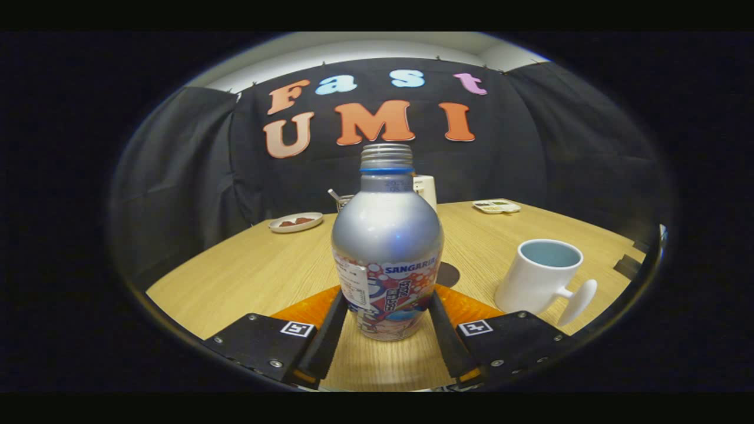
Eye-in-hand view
**Question:** How much is the width of the bottle at pixel (387, 247) in cm? Format: JSON
**Answer:** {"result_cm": 5.8}

**Question:** Which sits in front relative to the camera, the small dark disc at pixel (449, 274) or the bottle at pixel (387, 247)? Format: JSON
**Answer:** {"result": "bottle"}

**Question:** How far into the scene is the orange coaster at pixel (471, 306), counting from the camera in cm? Format: JSON
**Answer:** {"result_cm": 9.5}

